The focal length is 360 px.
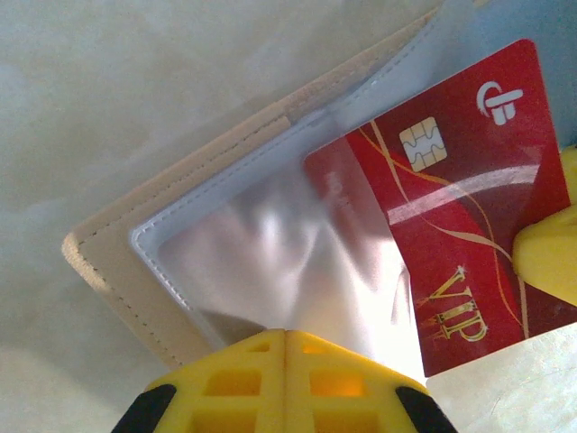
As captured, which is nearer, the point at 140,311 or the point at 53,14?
the point at 53,14

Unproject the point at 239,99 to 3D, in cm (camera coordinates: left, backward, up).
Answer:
(1.0, -8.4, 2.8)

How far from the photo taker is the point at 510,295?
0.101m

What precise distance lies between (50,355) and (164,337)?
0.090 ft

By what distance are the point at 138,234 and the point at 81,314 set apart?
2.5cm

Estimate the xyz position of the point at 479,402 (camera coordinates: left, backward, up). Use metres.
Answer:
(-0.079, -0.141, -0.073)

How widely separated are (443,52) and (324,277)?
0.066 meters

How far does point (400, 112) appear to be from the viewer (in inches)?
3.08

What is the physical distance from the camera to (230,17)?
0.079 meters

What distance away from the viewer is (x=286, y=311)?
95 mm

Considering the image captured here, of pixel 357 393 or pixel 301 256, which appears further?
pixel 301 256

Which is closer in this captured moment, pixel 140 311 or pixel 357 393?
pixel 357 393

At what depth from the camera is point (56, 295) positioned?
0.277 ft

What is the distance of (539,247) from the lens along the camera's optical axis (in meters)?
0.089

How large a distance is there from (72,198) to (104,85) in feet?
0.085

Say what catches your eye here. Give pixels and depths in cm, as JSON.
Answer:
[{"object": "red credit card", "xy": [469, 207], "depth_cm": 8.9}]

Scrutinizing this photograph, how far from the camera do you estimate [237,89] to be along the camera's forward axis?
84 millimetres

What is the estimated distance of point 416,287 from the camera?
0.322ft
